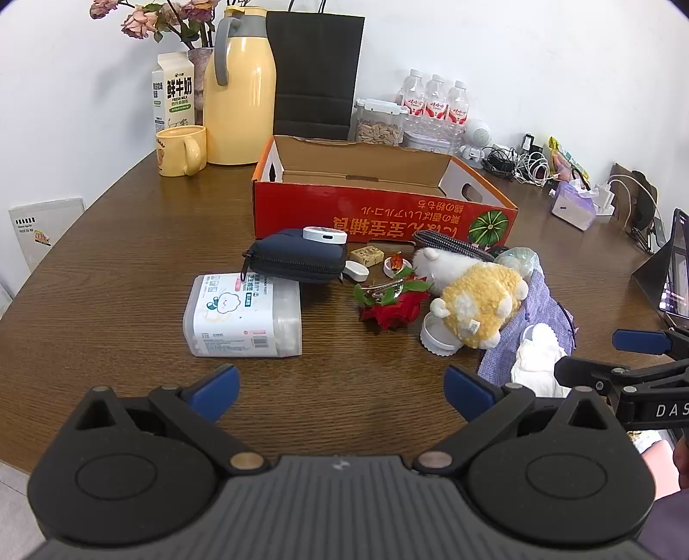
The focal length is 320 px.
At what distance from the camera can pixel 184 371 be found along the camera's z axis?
0.214 meters

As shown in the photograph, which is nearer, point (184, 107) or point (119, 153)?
point (184, 107)

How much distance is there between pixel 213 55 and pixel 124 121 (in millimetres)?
430

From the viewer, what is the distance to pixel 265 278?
0.236 metres

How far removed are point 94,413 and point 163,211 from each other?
402 millimetres

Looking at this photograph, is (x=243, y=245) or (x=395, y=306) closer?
(x=395, y=306)

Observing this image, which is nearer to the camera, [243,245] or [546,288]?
[546,288]

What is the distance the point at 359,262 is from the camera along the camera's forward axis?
0.334 metres

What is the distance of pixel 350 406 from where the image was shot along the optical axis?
0.700 ft

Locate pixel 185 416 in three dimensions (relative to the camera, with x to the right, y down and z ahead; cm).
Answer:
(-4.1, 3.4, 7.3)

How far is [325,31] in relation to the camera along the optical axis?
519mm

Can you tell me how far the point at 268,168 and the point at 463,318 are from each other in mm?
313

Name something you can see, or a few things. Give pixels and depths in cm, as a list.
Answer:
- black paper bag (315, 73): 58.0 cm
- yellow mug (181, 151): 46.2 cm
- open red cardboard box (379, 216): 35.3 cm
- cotton-swab box (243, 317): 20.7 cm
- navy zip case (297, 259): 22.2 cm
- milk carton (172, 93): 49.5 cm

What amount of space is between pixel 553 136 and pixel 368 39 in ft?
2.177

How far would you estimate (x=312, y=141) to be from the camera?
19.68 inches

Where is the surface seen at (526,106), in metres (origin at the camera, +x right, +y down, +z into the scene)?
(0.553, -0.547, 0.742)

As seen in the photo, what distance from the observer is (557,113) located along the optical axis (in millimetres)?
750

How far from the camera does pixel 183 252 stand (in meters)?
0.327
